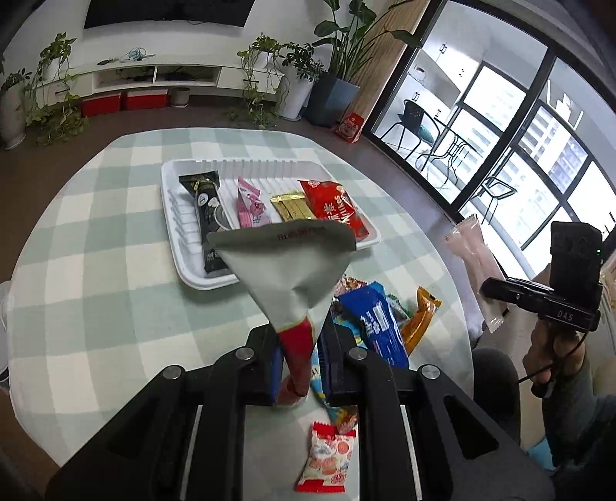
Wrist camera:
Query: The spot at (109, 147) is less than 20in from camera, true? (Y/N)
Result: Y
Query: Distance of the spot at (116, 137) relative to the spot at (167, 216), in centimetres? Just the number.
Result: 144.1
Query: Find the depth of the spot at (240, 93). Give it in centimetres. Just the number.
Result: 187.8
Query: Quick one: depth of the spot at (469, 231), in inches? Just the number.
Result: 6.7
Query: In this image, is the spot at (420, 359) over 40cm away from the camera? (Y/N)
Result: N
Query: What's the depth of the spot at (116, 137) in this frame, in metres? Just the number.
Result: 1.028
